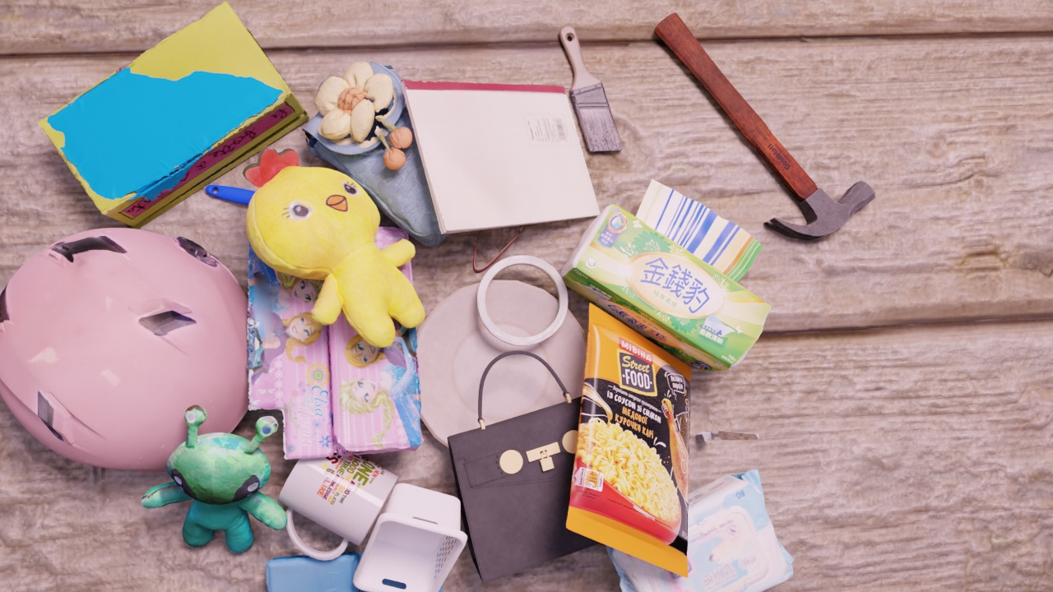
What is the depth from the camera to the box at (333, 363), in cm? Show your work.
Edges: (301, 278), (301, 459)
Actual span parallel to the image plane: about 17.6 cm
Span in pixels = 459 - 278 = 181 px
Focal length: about 750 px
Depth = focal length * actual span / span in pixels = 750 * 17.6 / 181 = 72.9 cm
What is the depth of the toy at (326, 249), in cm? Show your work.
Edges: (278, 171), (418, 326)
Actual span parallel to the image plane: about 19.4 cm
Span in pixels = sqrt((418 - 278)^2 + (326 - 171)^2) = 209 px
Depth = focal length * actual span / span in pixels = 750 * 19.4 / 209 = 69.6 cm
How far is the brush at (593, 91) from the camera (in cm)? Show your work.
Edges: (565, 26), (605, 152)
Actual span parallel to the image plane: about 14.6 cm
Span in pixels = sqrt((605 - 565)^2 + (152 - 26)^2) = 132 px
Depth = focal length * actual span / span in pixels = 750 * 14.6 / 132 = 83.0 cm
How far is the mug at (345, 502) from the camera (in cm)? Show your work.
Edges: (359, 457), (307, 555)
Actual span parallel to the image plane: about 10.9 cm
Span in pixels = sqrt((359 - 307)^2 + (555 - 457)^2) = 111 px
Depth = focal length * actual span / span in pixels = 750 * 10.9 / 111 = 73.6 cm
